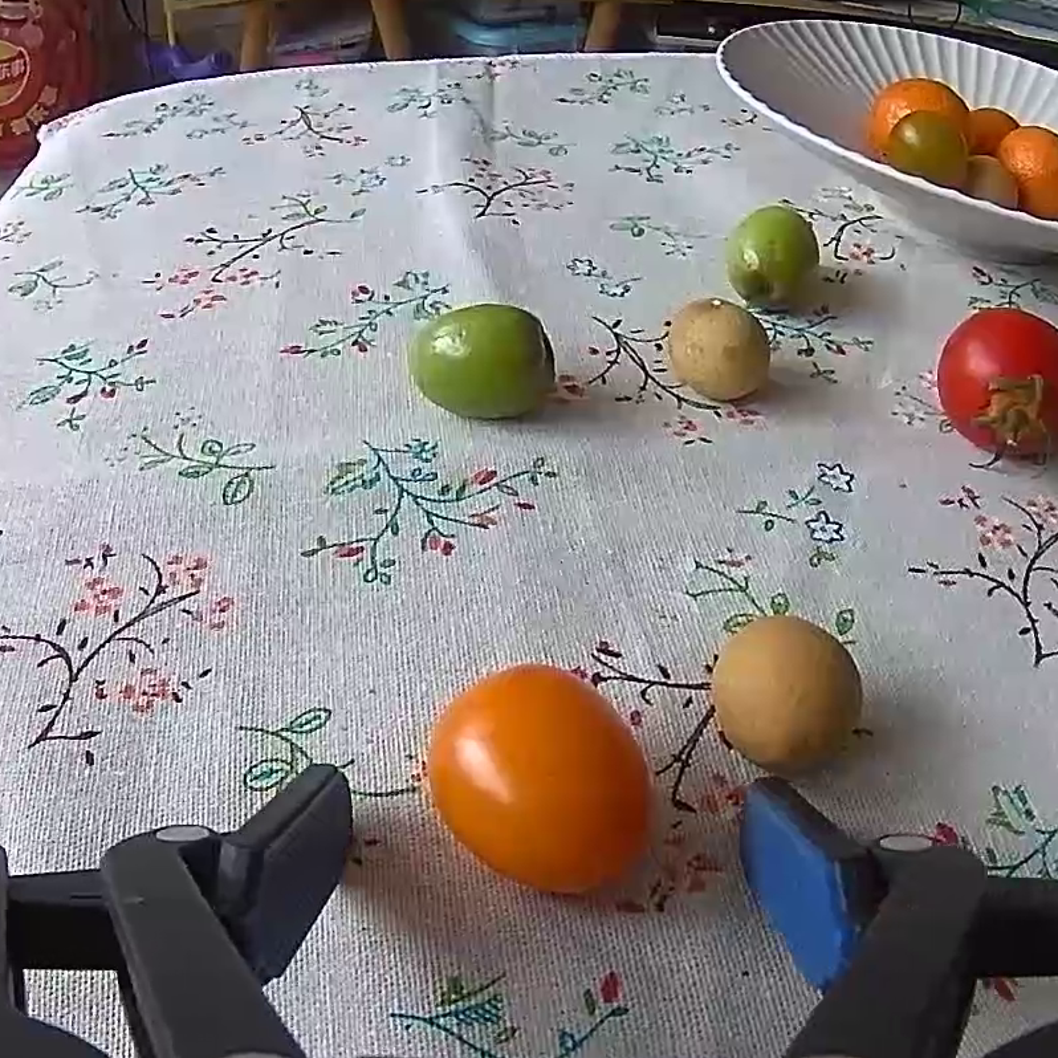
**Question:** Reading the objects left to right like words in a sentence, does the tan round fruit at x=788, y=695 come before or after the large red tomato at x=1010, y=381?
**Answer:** before

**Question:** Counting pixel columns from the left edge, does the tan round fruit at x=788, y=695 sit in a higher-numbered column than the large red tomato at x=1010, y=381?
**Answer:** no

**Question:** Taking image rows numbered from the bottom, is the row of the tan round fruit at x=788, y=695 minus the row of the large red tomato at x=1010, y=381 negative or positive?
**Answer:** negative

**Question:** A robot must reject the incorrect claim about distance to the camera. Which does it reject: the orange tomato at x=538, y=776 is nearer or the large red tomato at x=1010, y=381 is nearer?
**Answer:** the large red tomato is nearer

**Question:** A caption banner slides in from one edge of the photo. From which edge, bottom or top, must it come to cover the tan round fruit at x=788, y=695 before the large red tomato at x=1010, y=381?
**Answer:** bottom

